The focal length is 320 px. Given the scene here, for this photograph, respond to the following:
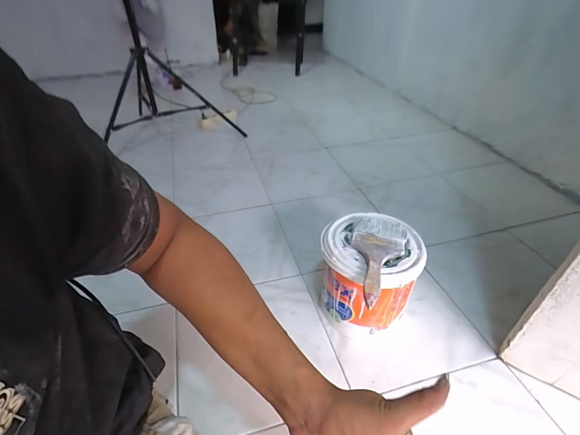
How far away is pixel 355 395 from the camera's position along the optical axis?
0.313 meters

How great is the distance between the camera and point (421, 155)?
1.396 metres

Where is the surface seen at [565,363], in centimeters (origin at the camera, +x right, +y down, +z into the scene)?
(48.1, 25.4, 58.8)

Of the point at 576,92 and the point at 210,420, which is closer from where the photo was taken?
the point at 210,420

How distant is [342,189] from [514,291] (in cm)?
56.9

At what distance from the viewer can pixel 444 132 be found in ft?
5.158

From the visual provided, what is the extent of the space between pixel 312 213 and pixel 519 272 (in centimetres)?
55.7

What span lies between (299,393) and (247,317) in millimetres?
88

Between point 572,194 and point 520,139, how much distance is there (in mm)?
487

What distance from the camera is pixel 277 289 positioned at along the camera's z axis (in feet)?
2.553

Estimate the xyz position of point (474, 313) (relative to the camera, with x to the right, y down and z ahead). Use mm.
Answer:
(414, 216, 745)

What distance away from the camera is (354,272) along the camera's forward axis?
0.562 m

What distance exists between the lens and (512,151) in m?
1.558

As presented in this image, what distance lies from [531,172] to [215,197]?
1184 millimetres

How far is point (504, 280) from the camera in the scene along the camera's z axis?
82.7cm

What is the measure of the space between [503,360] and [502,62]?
121.5 centimetres

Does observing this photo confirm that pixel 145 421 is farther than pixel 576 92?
No

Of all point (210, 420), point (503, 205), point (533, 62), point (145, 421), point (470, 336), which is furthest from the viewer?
point (533, 62)

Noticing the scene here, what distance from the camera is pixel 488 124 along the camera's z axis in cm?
152.2

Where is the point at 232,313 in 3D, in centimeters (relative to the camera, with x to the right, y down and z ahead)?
(-6.1, 10.1, 33.7)

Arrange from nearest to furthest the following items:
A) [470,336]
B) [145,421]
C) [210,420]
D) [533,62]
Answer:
[145,421]
[210,420]
[470,336]
[533,62]

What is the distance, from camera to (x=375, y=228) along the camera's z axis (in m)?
0.628

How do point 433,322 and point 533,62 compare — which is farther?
point 533,62
